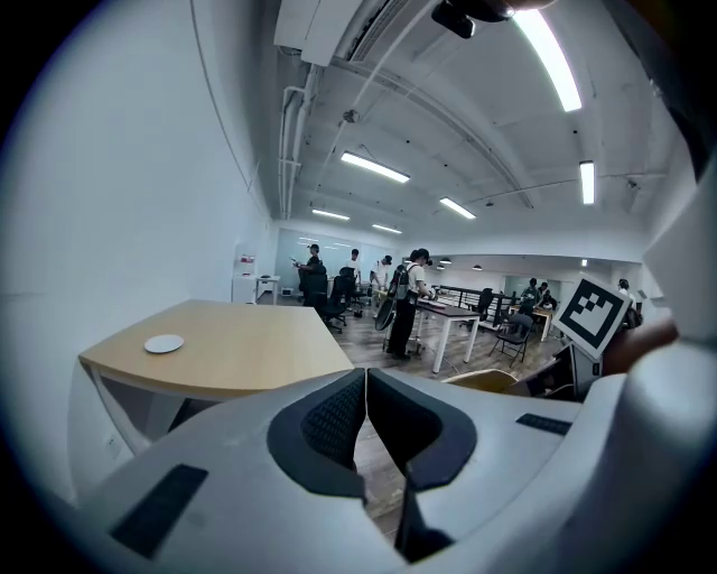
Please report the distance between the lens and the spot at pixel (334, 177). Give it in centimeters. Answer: 373.9cm
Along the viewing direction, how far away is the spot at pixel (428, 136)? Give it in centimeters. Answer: 205.3cm
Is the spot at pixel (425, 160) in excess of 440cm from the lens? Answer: No
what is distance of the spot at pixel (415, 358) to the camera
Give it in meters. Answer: 2.067m
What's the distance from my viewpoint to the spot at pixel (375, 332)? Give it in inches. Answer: 116.2in
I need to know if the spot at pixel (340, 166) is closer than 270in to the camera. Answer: Yes
